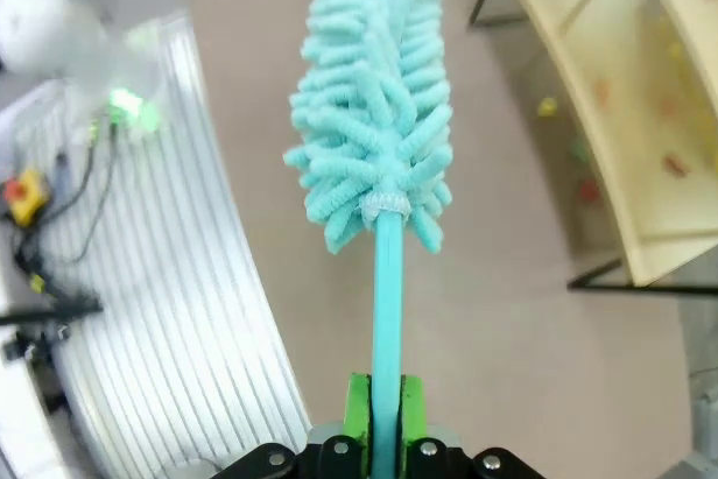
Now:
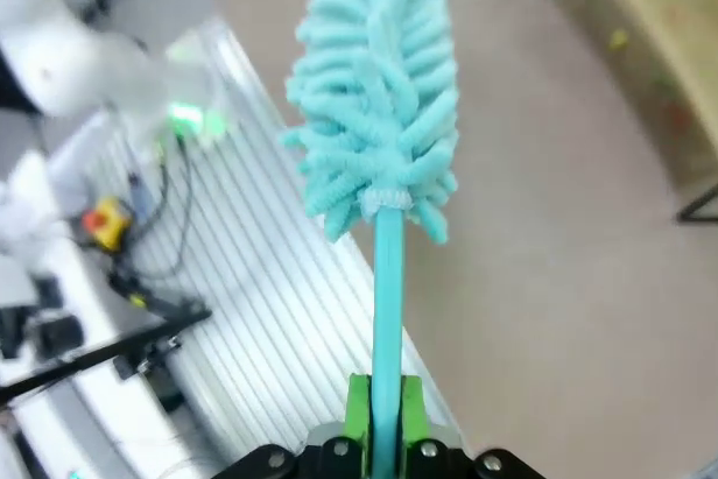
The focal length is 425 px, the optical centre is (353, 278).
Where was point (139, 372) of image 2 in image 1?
[25, 357]
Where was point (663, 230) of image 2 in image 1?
[560, 294]
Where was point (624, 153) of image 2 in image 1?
[528, 217]
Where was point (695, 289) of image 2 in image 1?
[582, 354]
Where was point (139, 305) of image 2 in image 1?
[36, 291]
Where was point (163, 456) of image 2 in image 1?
[37, 450]
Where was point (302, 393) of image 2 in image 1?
[179, 406]
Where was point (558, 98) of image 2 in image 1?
[475, 157]
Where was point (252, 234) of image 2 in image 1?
[157, 238]
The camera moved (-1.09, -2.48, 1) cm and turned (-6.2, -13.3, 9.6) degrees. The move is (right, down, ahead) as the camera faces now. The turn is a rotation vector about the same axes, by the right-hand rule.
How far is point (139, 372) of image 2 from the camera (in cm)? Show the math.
Match in image 1: (25, 357)
Lens distortion: too large to triangulate
Depth ≈ 72.8 cm
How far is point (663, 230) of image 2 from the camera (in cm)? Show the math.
Match in image 1: (560, 294)
Lens distortion: too large to triangulate
Depth ≈ 41.1 cm
